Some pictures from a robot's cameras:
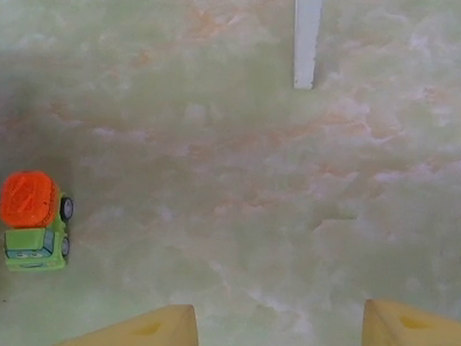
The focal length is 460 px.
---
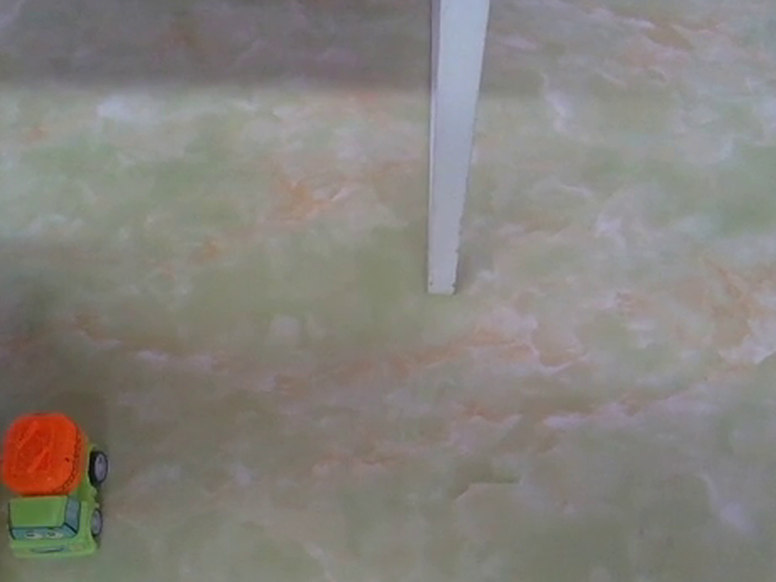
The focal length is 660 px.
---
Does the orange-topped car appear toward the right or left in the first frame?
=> left
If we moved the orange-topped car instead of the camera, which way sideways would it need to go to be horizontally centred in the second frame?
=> right
